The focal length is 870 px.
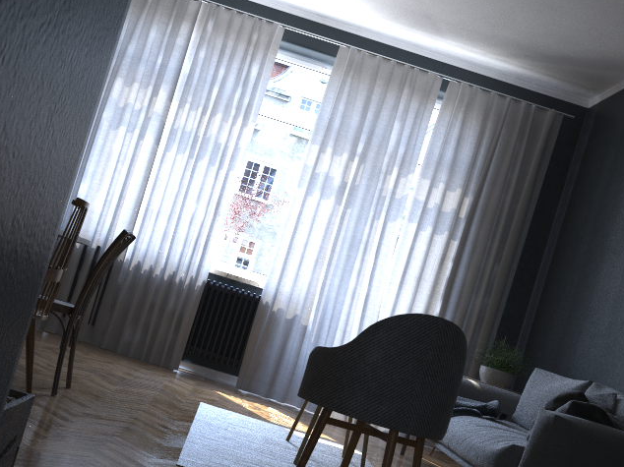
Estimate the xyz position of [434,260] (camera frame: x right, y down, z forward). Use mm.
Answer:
(941, 208, 6768)

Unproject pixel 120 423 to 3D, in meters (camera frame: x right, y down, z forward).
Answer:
(-0.82, 0.81, 3.66)

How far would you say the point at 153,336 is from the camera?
6577mm

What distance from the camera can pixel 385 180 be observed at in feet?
22.2

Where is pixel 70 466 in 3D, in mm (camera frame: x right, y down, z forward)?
(-754, 727, 2653)

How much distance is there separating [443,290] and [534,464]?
131 inches

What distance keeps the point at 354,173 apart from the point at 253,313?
4.40ft

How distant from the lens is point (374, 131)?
268 inches

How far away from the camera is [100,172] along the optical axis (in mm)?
6624

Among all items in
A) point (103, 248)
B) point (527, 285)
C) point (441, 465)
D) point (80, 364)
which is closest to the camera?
point (80, 364)

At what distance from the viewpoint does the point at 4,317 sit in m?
1.11

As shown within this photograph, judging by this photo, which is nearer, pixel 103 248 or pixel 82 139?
pixel 82 139

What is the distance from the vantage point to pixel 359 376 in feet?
10.7

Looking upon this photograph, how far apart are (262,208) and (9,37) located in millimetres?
6147

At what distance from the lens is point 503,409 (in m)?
5.52

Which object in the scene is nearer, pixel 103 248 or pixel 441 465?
pixel 441 465

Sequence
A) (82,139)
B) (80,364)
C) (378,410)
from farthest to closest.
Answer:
(80,364)
(378,410)
(82,139)

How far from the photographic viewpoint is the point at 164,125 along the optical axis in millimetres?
6673

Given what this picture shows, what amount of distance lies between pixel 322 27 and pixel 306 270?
6.41 ft

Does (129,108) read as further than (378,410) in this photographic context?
Yes

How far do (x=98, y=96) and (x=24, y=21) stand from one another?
0.42m

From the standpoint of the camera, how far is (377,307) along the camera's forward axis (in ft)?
22.0

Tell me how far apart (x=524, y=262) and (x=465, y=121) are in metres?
1.22
